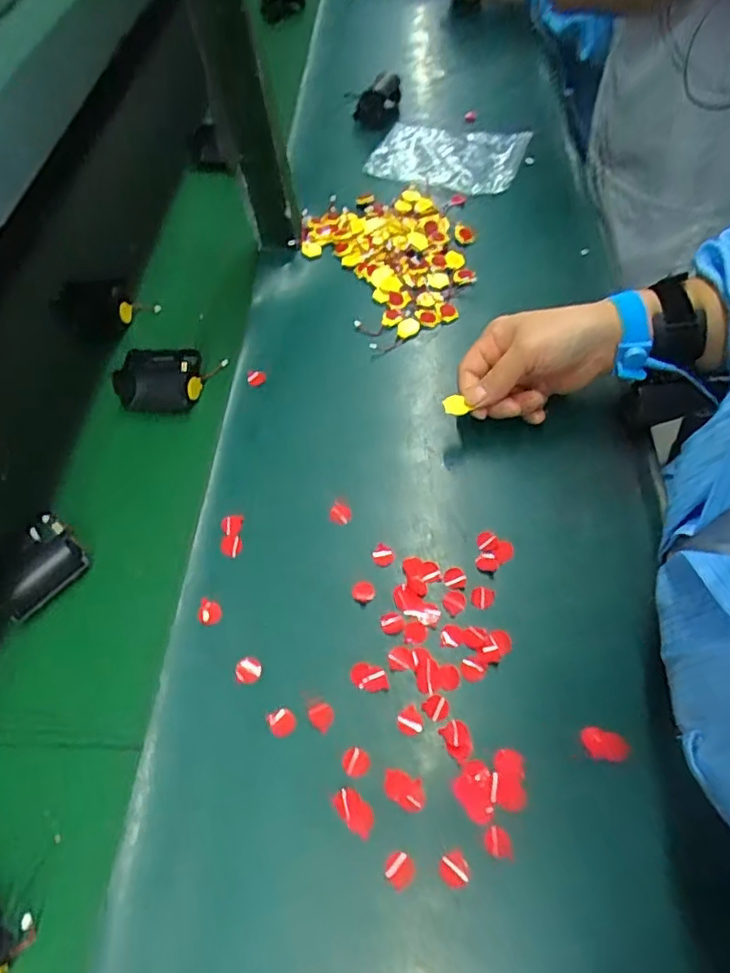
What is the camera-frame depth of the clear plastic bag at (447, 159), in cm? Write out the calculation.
Edge pixels: (370, 154), (519, 164)
Real size across the view ≈ 17.9 cm
Size in the image = √((519 - 370)² + (164 - 154)²) = 149 px
Focal length ≈ 590 px
Depth = focal length · real size / size in the image = 590 · 17.9 / 149 = 70.9 cm
